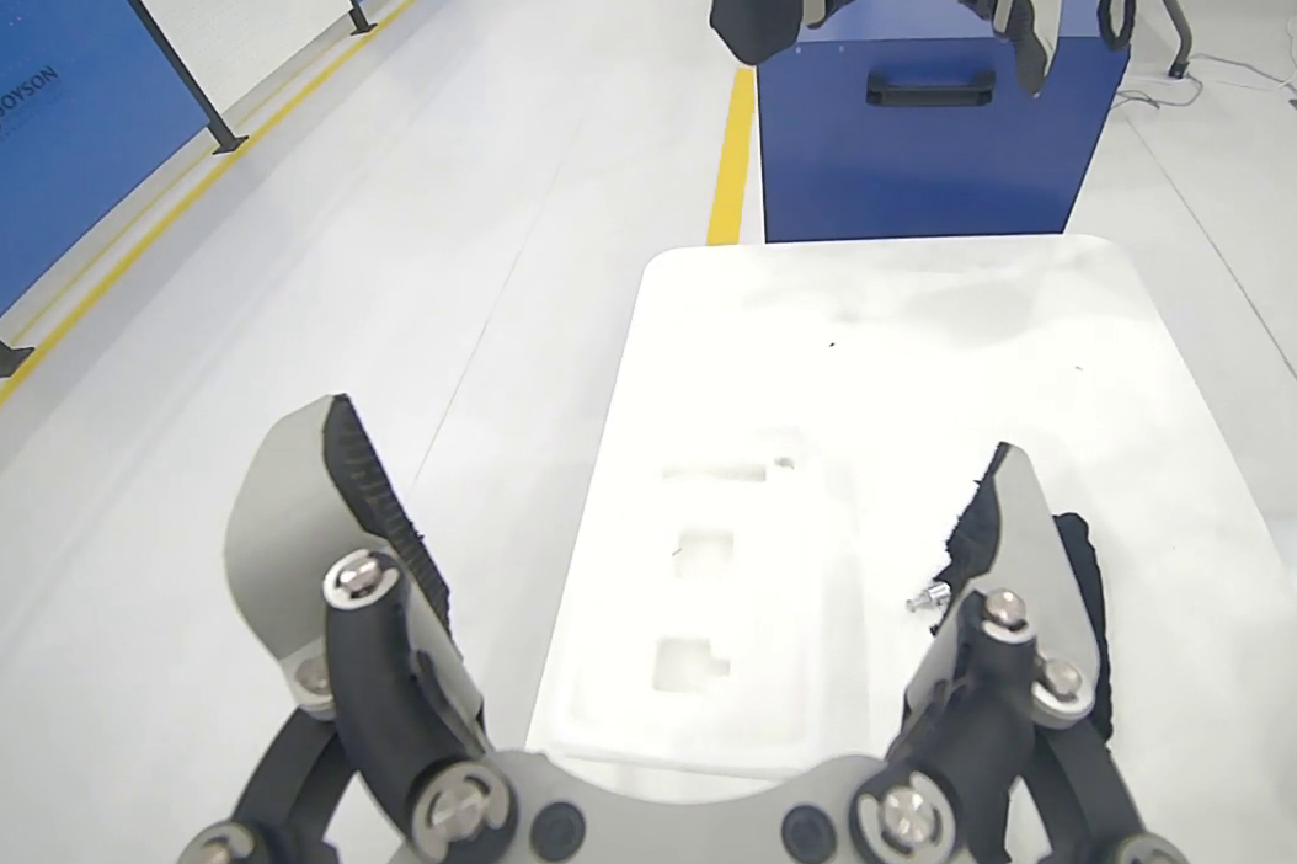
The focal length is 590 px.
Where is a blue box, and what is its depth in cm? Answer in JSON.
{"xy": [846, 166], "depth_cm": 77.1}
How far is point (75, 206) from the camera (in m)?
2.167
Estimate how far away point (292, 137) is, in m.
2.702
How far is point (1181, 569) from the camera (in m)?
0.461
